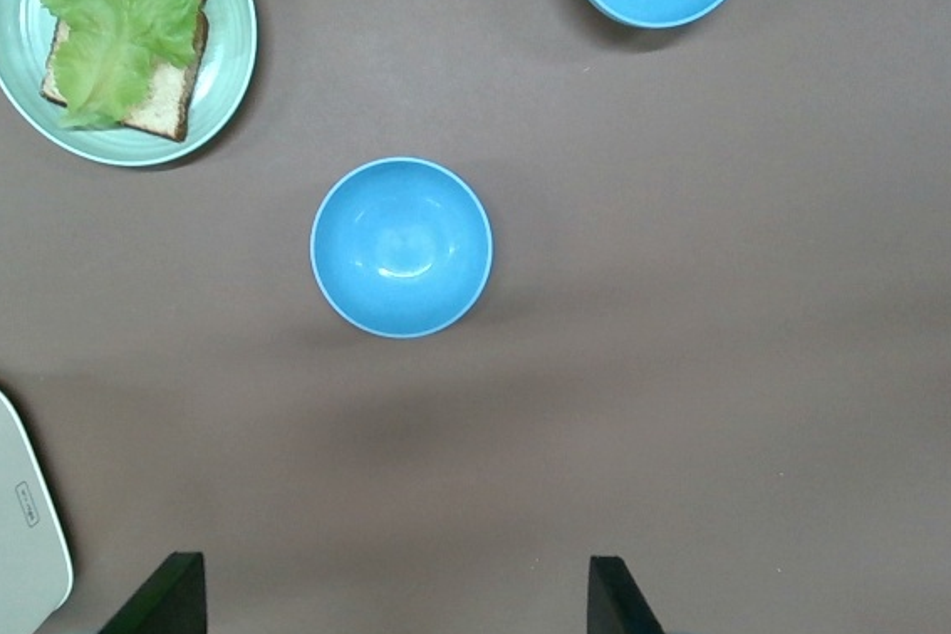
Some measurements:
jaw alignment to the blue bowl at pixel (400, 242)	left 2.3 cm, up 9.6 cm
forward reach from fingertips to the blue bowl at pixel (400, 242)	36.1 cm
